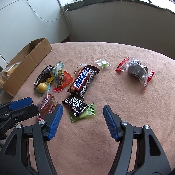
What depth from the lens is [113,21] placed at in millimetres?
457

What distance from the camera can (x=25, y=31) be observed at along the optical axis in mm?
306

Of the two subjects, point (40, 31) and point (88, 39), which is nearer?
point (40, 31)

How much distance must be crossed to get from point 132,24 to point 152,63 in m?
0.49

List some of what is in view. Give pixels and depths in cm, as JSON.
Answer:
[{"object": "pink-clothed desk", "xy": [129, 114], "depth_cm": 12.4}, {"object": "blue-labelled chocolate bar", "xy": [85, 81], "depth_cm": 15.7}]

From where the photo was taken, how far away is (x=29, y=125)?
14.1 cm

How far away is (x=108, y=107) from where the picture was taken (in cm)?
11.0

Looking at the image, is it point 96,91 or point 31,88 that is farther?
point 31,88

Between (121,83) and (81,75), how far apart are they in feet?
0.28

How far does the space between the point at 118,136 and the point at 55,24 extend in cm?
76.1

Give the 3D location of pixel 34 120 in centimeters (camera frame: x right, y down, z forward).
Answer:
(-11.6, 7.5, 14.6)

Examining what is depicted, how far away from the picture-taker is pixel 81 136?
0.392ft

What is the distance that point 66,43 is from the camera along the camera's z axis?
0.30 m

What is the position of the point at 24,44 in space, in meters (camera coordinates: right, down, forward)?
(-0.375, -0.257, 0.339)

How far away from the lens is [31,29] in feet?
1.10

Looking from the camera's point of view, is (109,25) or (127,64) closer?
(127,64)

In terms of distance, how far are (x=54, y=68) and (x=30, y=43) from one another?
1.017ft

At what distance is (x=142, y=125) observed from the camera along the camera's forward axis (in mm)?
106
